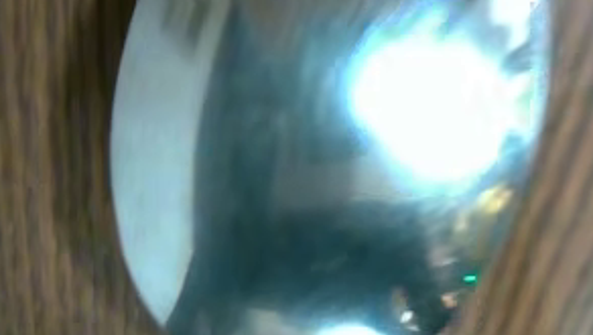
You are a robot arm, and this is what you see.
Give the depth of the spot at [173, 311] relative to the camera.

roughly 7.4 cm

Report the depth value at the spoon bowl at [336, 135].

roughly 6.8 cm

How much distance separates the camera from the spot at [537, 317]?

roughly 8.7 cm

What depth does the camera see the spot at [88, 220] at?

roughly 8.1 cm

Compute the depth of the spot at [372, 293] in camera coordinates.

roughly 7.3 cm

